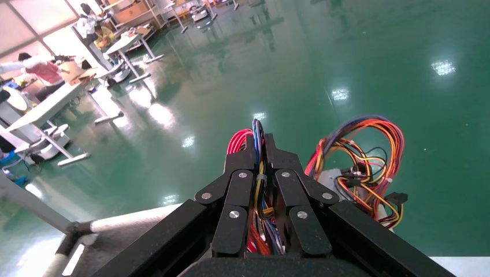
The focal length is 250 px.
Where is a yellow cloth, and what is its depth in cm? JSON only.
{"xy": [101, 44], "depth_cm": 504.2}
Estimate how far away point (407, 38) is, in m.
2.244
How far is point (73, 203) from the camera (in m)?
2.498
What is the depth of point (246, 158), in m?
0.139
